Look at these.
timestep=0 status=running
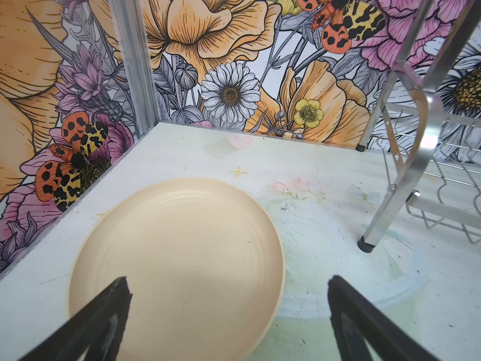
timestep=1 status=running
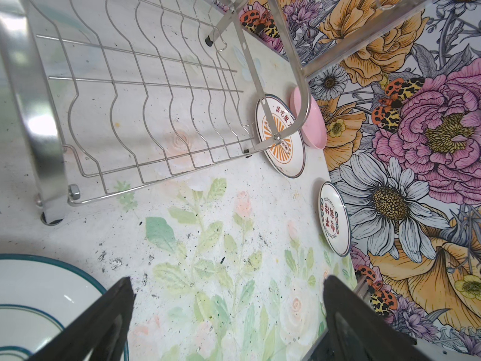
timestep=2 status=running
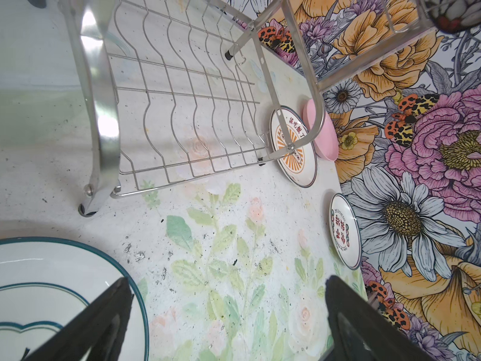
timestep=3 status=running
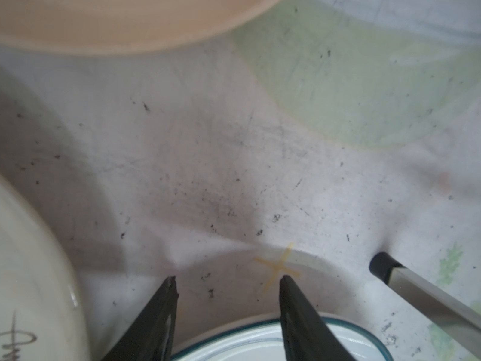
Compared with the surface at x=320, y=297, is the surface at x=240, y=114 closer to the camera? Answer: Yes
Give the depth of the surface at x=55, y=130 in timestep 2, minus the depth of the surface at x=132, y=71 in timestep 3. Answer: 121 mm
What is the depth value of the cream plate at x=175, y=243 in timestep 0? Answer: About 230 mm
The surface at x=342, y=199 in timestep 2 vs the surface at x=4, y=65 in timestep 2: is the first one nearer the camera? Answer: No
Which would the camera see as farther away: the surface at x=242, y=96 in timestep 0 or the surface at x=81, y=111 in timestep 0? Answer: The surface at x=242, y=96 in timestep 0
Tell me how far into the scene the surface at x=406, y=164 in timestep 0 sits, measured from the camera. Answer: About 193 mm
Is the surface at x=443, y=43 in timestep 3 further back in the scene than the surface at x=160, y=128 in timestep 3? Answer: Yes
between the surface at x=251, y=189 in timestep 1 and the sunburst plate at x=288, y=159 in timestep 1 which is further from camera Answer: The sunburst plate at x=288, y=159 in timestep 1
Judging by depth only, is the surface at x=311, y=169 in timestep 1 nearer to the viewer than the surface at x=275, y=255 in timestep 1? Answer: No
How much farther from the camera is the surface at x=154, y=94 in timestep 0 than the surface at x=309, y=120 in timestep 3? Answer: 349 mm
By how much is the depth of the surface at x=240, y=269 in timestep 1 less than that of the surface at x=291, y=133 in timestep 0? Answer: 130 mm
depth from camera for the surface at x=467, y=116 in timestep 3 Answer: About 128 mm
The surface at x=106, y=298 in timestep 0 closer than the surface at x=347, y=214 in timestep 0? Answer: Yes
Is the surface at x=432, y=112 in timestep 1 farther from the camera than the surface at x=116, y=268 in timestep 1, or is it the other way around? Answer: The surface at x=432, y=112 in timestep 1
